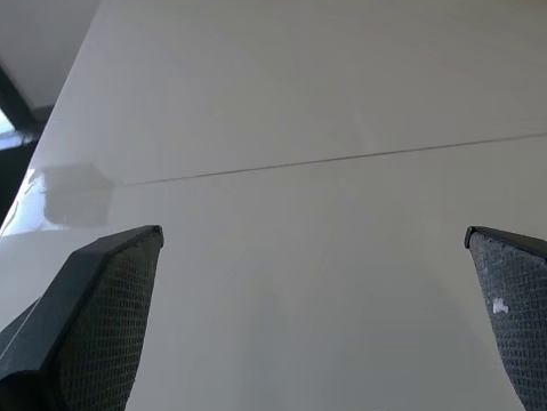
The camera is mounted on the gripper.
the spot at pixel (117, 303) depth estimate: 8 centimeters
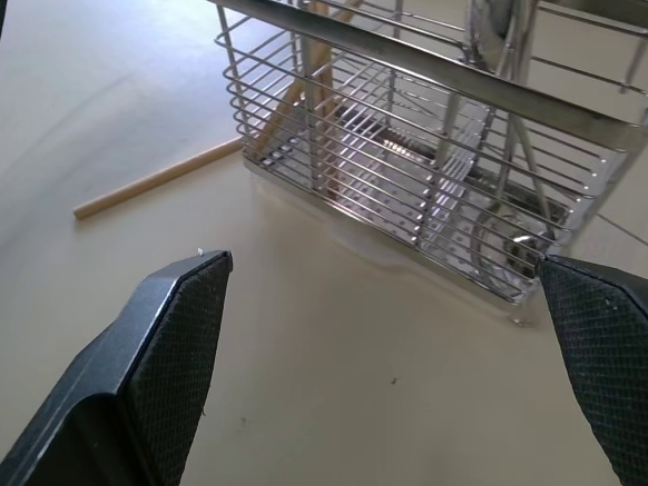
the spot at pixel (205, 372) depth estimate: 8 centimeters
